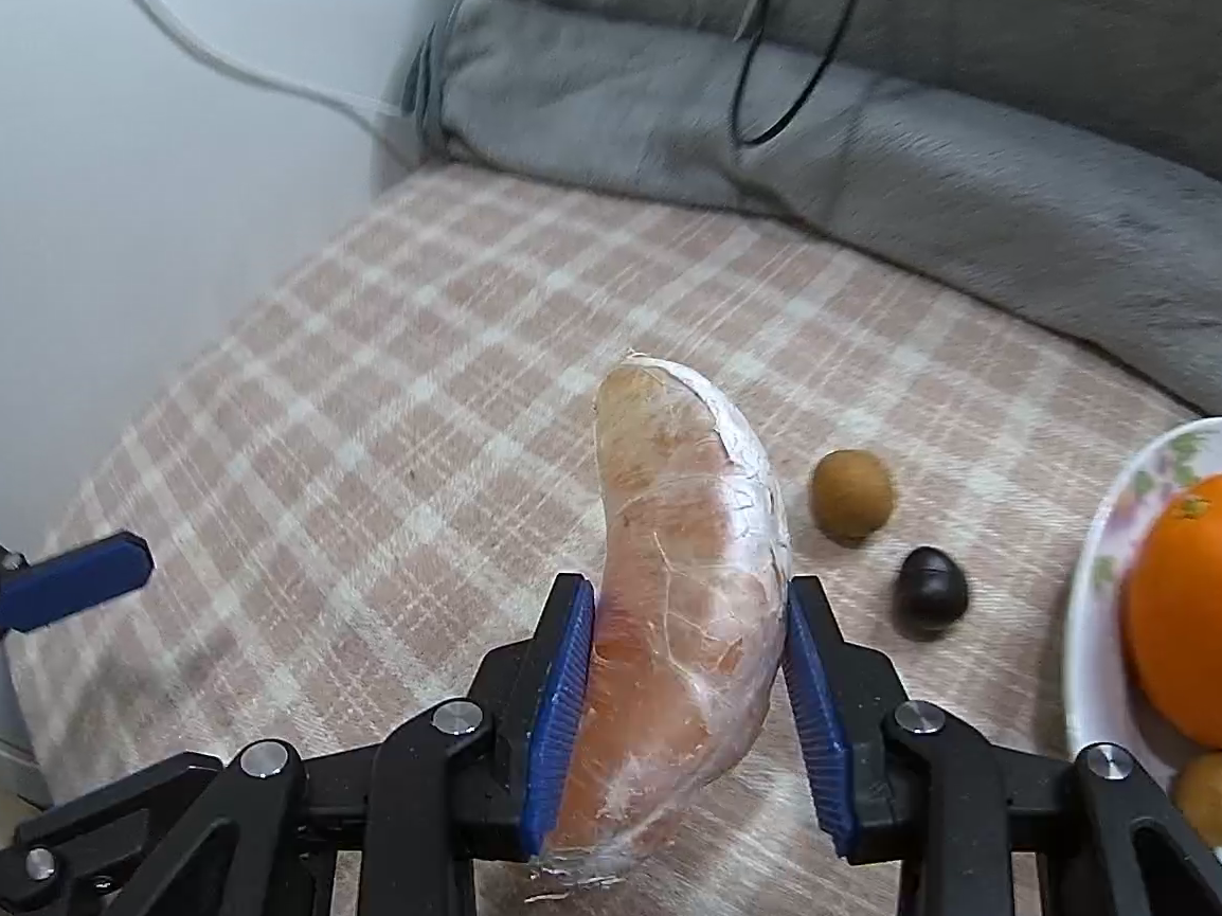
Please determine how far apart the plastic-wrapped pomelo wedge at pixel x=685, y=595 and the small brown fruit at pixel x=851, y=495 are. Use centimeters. ~9.3 cm
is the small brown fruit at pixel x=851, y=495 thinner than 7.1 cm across yes
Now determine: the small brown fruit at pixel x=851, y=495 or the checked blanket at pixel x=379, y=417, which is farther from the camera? the checked blanket
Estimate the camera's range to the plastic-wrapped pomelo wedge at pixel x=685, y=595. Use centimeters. ~10.6 cm
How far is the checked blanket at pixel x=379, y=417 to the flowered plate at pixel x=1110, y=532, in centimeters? ~25.9 cm
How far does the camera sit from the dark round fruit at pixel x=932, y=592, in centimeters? ~16.4 cm
